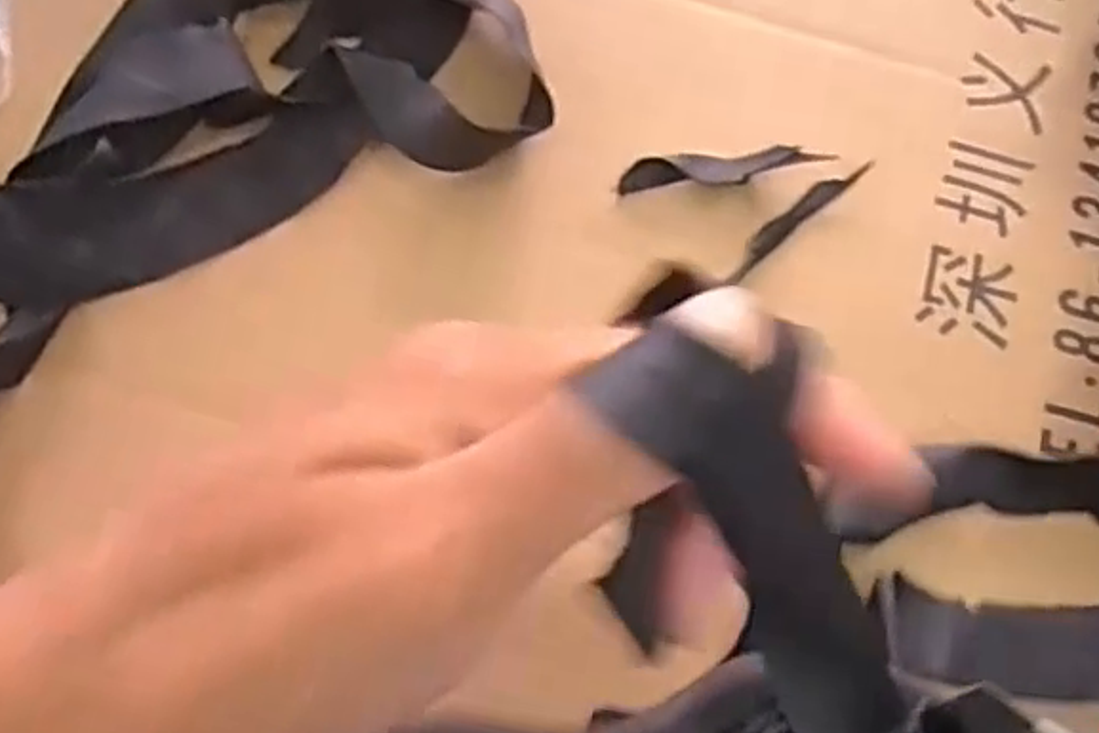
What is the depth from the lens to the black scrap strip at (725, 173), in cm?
31.6
